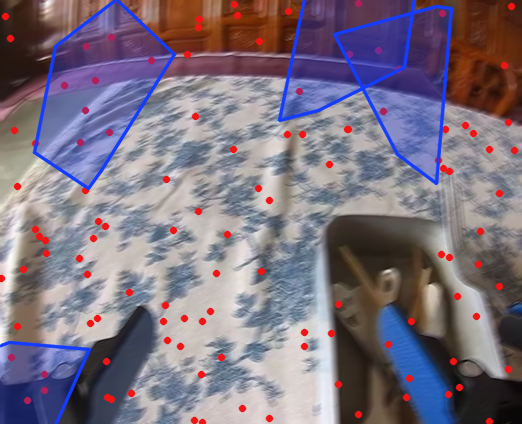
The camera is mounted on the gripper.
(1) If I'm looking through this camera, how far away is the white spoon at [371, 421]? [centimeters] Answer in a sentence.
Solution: It's about 14.2cm away.
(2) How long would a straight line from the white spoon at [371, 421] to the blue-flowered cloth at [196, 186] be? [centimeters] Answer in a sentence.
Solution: I get 27.6cm.
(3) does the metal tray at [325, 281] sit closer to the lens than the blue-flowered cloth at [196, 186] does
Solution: yes
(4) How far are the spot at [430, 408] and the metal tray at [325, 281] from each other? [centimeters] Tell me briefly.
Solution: Looks like 11.8cm.
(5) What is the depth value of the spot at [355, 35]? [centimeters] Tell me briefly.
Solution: Depth: 100.5cm.
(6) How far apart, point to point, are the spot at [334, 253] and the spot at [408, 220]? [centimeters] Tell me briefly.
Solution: About 6.7cm apart.
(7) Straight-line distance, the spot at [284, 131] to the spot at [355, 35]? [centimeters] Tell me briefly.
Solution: Just about 91.1cm.
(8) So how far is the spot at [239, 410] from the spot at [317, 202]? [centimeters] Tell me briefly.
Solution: approx 21.1cm
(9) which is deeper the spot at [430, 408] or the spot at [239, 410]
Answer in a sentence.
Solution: The spot at [239, 410] lies farther out.
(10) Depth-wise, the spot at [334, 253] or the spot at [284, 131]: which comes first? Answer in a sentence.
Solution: The spot at [334, 253] is the nearer one.
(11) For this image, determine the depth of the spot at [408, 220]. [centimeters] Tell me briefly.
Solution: About 22.2cm from the camera.
